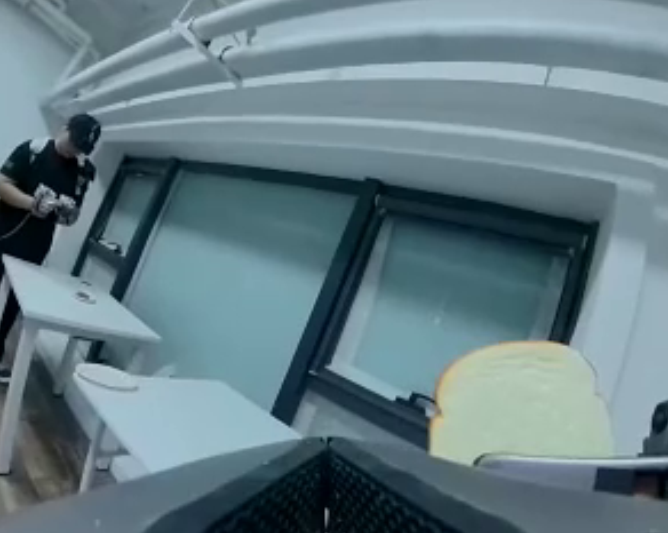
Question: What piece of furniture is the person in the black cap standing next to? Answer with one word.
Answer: Table

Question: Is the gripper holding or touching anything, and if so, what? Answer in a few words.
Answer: Possibly a slice of bread

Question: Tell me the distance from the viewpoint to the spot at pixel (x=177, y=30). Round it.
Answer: about 1.2 m

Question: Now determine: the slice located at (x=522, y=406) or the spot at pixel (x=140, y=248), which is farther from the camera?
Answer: the spot at pixel (x=140, y=248)

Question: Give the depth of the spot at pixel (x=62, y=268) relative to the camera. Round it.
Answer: about 2.6 m

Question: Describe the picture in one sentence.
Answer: A tilted view of a room with white tables, dark-framed frosted windows and white pipes overhead shows a slice of bread in the foreground and a person in a black cap and gloves standing at the left.

